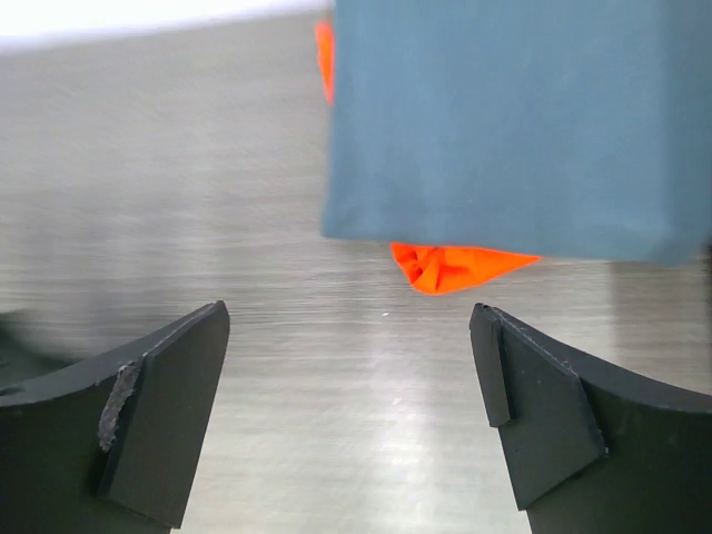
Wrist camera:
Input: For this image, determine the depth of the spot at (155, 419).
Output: 98 mm
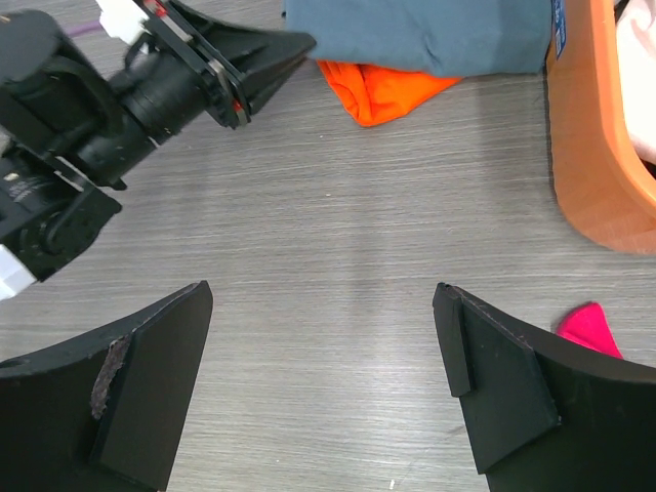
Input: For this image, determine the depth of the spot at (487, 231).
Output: 375 mm
